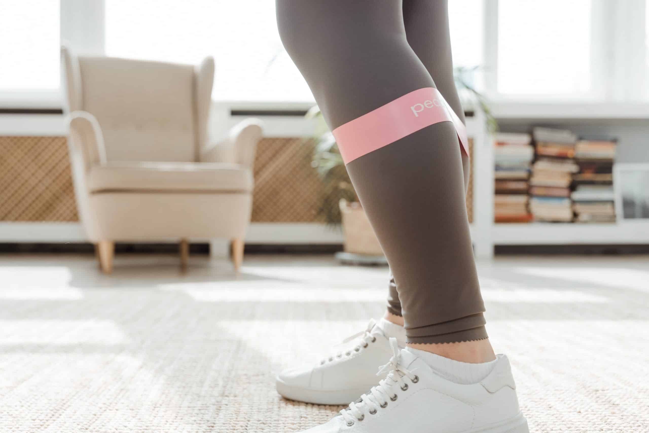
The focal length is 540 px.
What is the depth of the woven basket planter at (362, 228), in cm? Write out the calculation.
Edge pixels: (358, 202), (364, 254)
True span ≈ 24.3 cm
Apparent span = √((364 − 358)² + (254 − 202)²) = 52 px
Depth = focal length × true span / apparent span = 540 × 24.3 / 52 = 252.3 cm
